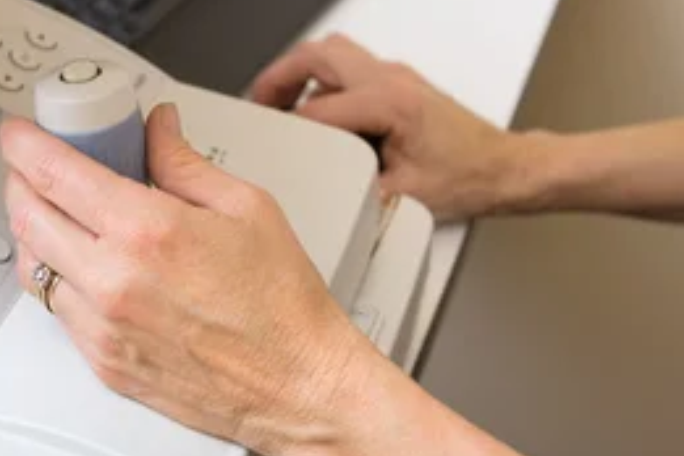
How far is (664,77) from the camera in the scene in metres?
1.40

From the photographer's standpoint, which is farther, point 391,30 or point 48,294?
point 391,30

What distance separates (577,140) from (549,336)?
53cm

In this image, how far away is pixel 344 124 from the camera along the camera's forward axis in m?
0.95

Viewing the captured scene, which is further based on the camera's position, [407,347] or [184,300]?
[407,347]

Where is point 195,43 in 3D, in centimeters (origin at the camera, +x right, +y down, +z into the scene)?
(-9, -11, 101)

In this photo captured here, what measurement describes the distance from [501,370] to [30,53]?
2.74ft

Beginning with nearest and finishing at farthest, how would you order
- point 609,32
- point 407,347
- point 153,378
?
point 153,378 → point 407,347 → point 609,32

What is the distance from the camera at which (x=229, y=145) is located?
0.81 metres

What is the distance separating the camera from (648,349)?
5.04 ft

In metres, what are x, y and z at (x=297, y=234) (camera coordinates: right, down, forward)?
(-0.02, 0.00, 0.76)

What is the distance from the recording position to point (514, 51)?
3.63 feet

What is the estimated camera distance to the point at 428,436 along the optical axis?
69 centimetres

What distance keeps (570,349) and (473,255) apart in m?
0.13

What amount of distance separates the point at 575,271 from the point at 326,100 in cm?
61

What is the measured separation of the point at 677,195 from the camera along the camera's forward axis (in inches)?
42.2

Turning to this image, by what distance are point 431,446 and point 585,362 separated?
2.92ft

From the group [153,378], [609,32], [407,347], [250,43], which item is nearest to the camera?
[153,378]

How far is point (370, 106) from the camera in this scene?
95 cm

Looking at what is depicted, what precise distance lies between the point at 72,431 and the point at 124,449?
21 millimetres

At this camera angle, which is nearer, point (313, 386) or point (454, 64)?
point (313, 386)

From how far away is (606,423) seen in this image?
5.22 ft

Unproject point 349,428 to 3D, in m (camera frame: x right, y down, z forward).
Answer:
(0.00, 0.08, 0.69)
